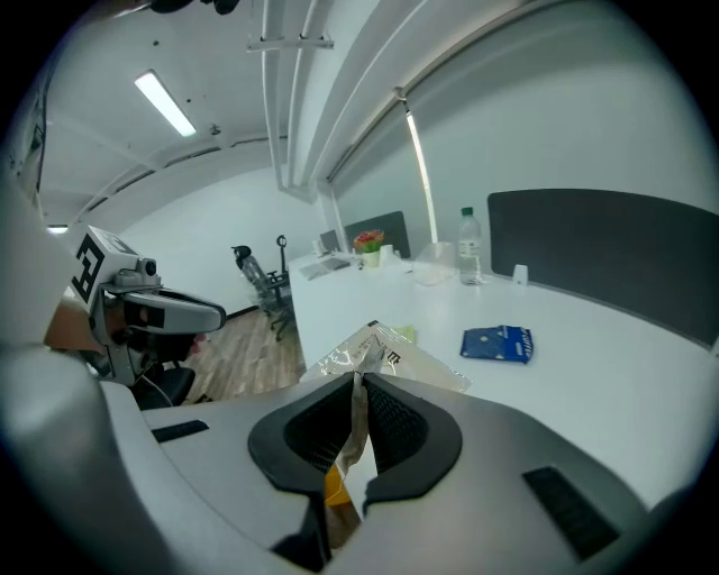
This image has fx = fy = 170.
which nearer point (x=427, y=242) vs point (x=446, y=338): point (x=446, y=338)
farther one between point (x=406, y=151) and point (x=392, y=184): point (x=392, y=184)
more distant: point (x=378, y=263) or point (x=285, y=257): point (x=285, y=257)
